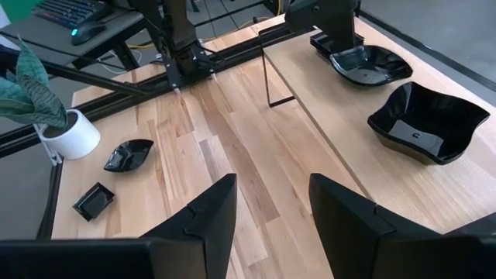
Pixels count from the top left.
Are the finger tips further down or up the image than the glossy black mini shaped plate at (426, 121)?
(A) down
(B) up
A

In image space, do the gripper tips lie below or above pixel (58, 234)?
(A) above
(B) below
A

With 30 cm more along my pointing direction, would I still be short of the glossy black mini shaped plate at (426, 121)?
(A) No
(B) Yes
A

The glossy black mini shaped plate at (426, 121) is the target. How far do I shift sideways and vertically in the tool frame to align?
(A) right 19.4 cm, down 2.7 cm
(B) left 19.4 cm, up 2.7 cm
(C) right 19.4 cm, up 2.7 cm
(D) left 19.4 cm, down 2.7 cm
A

